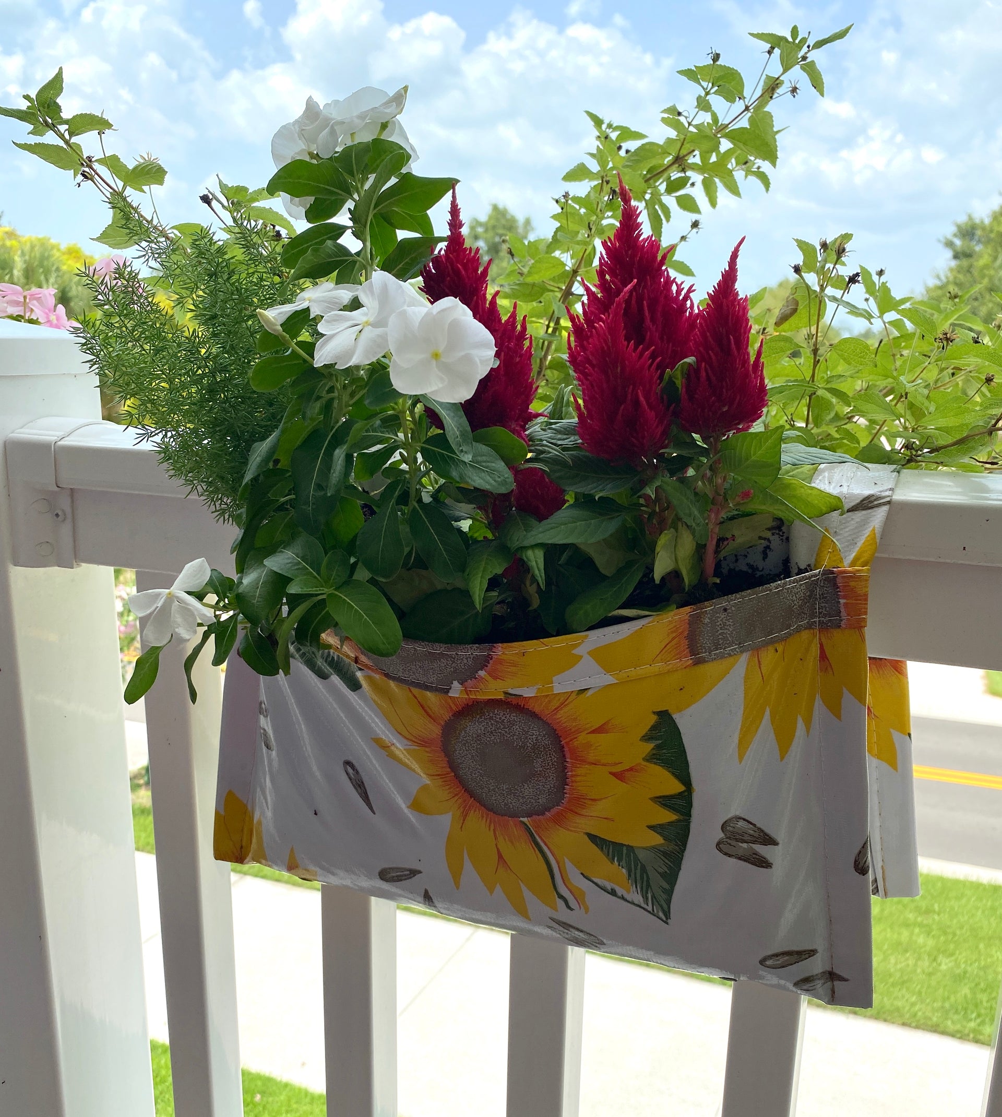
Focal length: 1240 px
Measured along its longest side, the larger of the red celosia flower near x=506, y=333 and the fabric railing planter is the fabric railing planter.
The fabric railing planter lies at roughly 63 centimeters from the camera.
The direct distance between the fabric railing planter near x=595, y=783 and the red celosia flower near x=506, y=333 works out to 23 centimeters.
